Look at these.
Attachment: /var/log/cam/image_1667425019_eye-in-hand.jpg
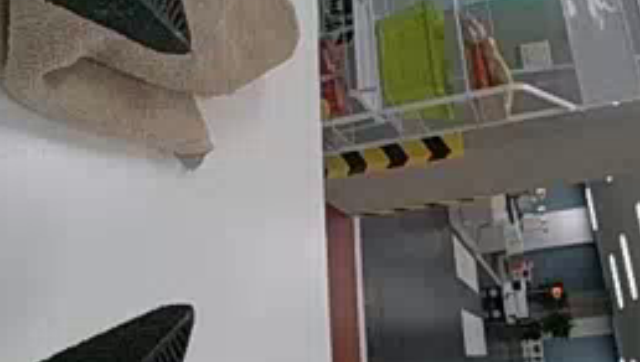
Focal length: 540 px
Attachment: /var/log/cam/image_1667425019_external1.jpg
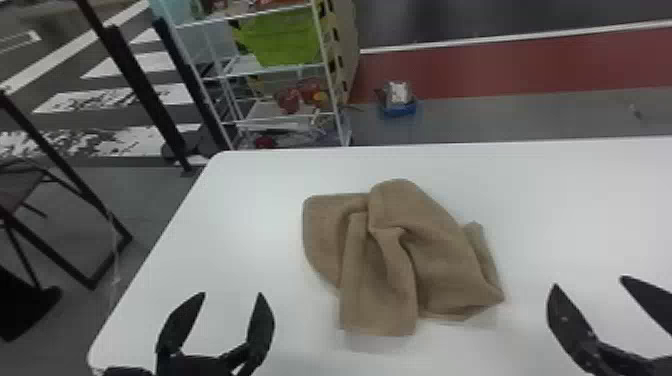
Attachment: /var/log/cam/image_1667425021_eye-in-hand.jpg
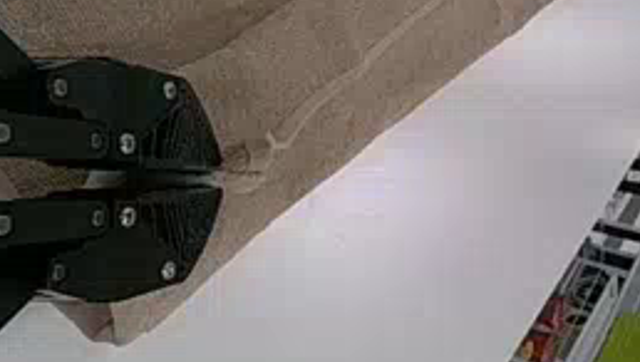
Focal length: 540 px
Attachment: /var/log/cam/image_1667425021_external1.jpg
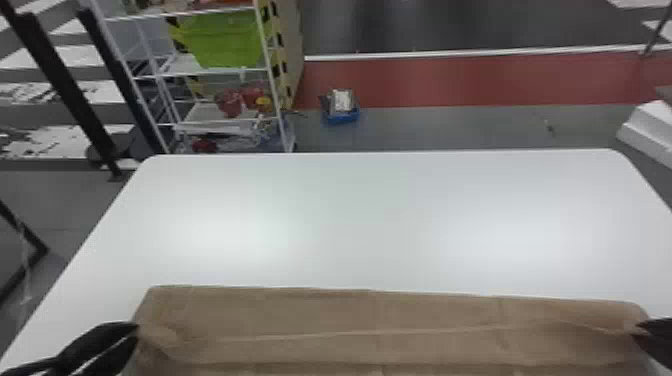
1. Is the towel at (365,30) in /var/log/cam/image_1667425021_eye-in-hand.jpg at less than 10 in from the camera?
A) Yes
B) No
B) No
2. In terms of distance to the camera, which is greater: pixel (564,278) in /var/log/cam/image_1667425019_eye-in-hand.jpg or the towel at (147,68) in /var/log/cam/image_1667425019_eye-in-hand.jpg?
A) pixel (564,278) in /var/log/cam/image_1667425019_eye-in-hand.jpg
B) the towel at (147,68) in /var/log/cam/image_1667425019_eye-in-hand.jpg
A) pixel (564,278) in /var/log/cam/image_1667425019_eye-in-hand.jpg
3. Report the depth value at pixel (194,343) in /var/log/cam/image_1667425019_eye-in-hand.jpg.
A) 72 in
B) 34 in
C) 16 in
C) 16 in
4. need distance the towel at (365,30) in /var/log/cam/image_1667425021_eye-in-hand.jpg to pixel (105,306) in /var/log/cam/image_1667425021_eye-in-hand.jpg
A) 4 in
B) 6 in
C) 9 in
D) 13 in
C) 9 in
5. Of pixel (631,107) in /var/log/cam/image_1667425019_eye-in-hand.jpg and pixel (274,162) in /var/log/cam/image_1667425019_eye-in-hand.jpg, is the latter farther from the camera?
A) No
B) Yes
A) No
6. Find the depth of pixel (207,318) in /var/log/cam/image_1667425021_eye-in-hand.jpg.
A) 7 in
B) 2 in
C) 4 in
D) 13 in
D) 13 in
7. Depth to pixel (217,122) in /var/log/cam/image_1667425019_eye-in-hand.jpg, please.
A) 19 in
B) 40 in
A) 19 in
